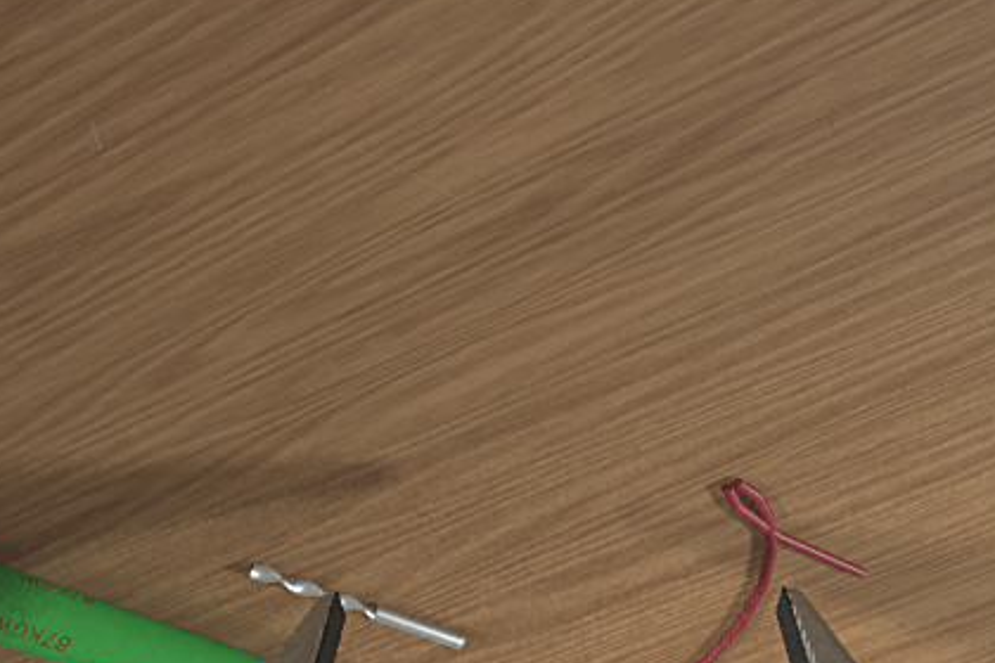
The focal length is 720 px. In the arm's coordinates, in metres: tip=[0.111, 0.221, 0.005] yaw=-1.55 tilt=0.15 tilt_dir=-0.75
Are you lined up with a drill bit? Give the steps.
Drill bit: at (368, 609)
Going straight down, the gripper lands at: (540, 465)
Error right in the picture: about -0.045 m
Error up in the picture: about -0.039 m
Picture right, in the arm's axes = (cos(yaw), sin(yaw)) = (cos(-1.55), sin(-1.55)) = (0.021, -1.000)
Picture up, in the arm's axes = (-sin(yaw), cos(yaw)) = (1.000, 0.021)
Move = error right * picture right + error up * picture up = -0.045 * (0.021, -1.000) + (-0.039) * (1.000, 0.021) = (-0.040, 0.044) m
New position = tip + move = (0.111, 0.221) + (-0.040, 0.044) = (0.071, 0.265) m
Distance to move = sqrt((-0.040)^2 + 0.044^2) = 0.059 m
Lined up (within 0.02 m)? 0.059 >= 0.02, so no
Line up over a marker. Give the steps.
Marker: at (24, 612)
Going straight down, the gripper lands at: (540, 465)
Error right in the picture: about -0.114 m
Error up in the picture: about -0.020 m
Picture right, in the arm's axes = (cos(yaw), sin(yaw)) = (cos(-1.55), sin(-1.55)) = (0.021, -1.000)
Picture up, in the arm's axes = (-sin(yaw), cos(yaw)) = (1.000, 0.021)
Move = error right * picture right + error up * picture up = -0.114 * (0.021, -1.000) + (-0.020) * (1.000, 0.021) = (-0.022, 0.114) m
New position = tip + move = (0.111, 0.221) + (-0.022, 0.114) = (0.089, 0.335) m
Distance to move = sqrt((-0.022)^2 + 0.114^2) = 0.116 m
Lined up before the move (within 0.02 m)? 0.116 >= 0.02, so no
